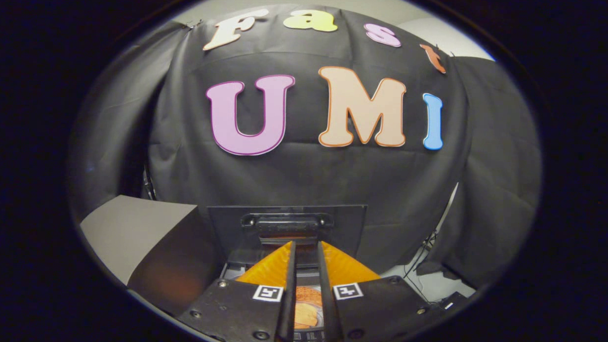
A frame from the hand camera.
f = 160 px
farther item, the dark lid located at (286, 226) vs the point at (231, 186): the point at (231, 186)
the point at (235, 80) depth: 43.0 centimetres
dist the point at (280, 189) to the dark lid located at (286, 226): 25.9 centimetres
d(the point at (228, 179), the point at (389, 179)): 59.1 centimetres
